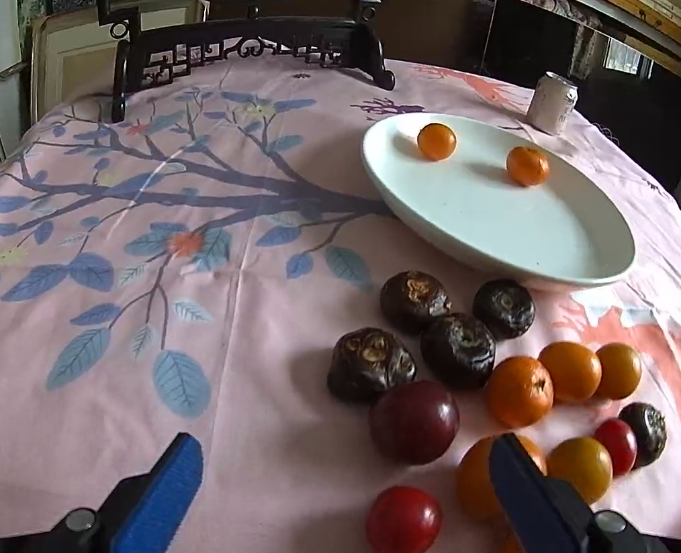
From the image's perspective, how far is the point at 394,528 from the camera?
0.132 m

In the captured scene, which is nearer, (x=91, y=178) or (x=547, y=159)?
(x=91, y=178)

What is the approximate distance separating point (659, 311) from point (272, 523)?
34.2 centimetres

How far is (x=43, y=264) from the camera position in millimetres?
238

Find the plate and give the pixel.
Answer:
(512,235)

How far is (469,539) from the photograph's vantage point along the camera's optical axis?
0.148 metres

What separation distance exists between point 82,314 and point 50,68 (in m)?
1.372

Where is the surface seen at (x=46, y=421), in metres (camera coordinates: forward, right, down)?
(0.159, -0.149, 0.068)

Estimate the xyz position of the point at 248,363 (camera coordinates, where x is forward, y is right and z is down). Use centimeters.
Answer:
(20.4, -4.7, 4.4)

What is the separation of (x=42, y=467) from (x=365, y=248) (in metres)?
0.236

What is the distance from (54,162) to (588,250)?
521 mm

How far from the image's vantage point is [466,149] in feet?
1.328

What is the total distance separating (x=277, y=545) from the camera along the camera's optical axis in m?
0.140

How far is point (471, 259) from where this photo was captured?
25.0 centimetres

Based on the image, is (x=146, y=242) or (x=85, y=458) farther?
(x=146, y=242)

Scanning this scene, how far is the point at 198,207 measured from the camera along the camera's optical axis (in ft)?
0.972

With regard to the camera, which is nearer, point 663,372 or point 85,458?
point 85,458

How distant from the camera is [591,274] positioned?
0.288 m
